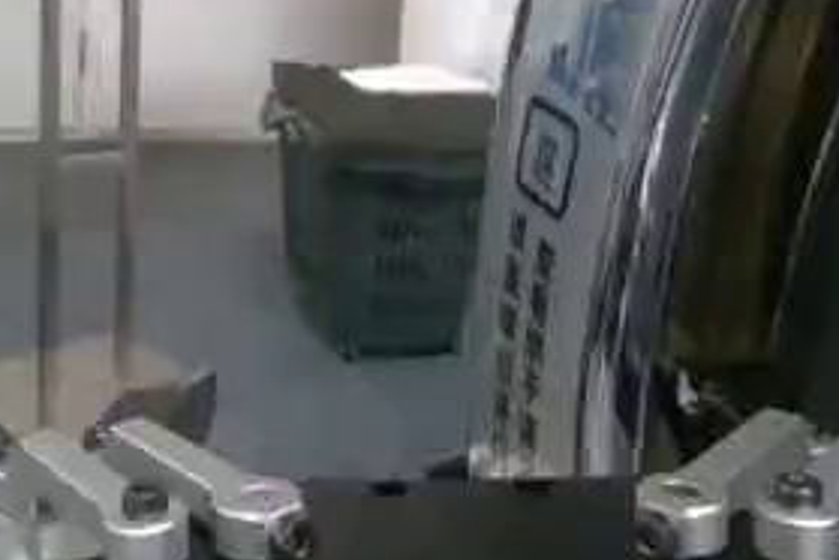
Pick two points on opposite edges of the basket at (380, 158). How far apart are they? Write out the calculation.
True span ≈ 40.9 cm
Edges: (349, 356), (381, 94)
Span in the image = √((381 - 349)² + (356 - 94)²) = 264 px
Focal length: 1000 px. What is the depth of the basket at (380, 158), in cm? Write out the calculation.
Distance = focal length × true span / span in the image = 1000 × 40.9 / 264 = 154.9 cm
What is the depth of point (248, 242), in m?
2.158
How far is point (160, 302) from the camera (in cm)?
175.2
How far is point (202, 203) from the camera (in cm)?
242.5
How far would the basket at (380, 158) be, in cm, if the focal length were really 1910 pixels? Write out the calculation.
Distance = focal length × true span / span in the image = 1910 × 40.9 / 264 = 295.9 cm
